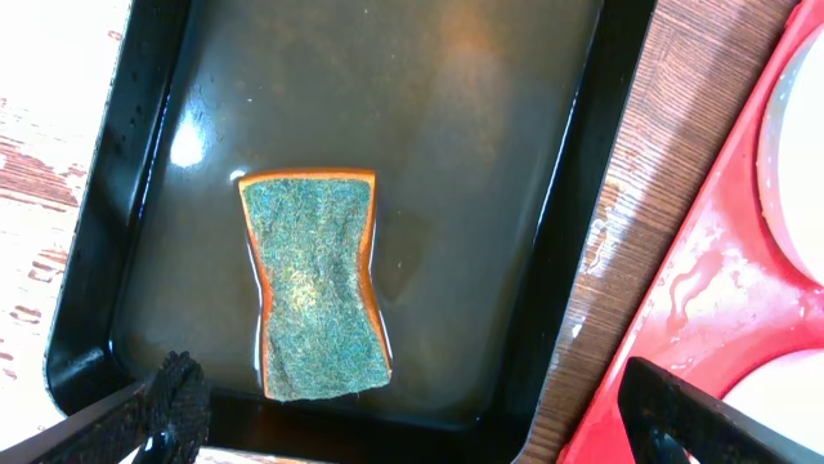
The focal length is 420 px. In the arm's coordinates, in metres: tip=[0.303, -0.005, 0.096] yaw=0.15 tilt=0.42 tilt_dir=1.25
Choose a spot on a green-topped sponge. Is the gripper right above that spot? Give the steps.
Green-topped sponge: pixel (316, 284)
Going straight down, the gripper lands at: (369, 296)
Error right in the image: about -0.022 m
Error up in the image: about 0.005 m
Image right, in the arm's axes = (cos(yaw), sin(yaw)) = (cos(0.15), sin(0.15)) = (0.989, 0.149)
Image up, in the arm's axes = (-sin(yaw), cos(yaw)) = (-0.149, 0.989)
Move = error right * image right + error up * image up = -0.022 * (0.989, 0.149) + 0.005 * (-0.149, 0.989) = (-0.023, 0.002) m
Goal = tip + move = (0.303, -0.005) + (-0.023, 0.002) = (0.280, -0.003) m
Length of the move = sqrt((-0.023)^2 + 0.002^2) = 0.023 m
Lined up (within 0.02 m)? 0.023 >= 0.02, so no
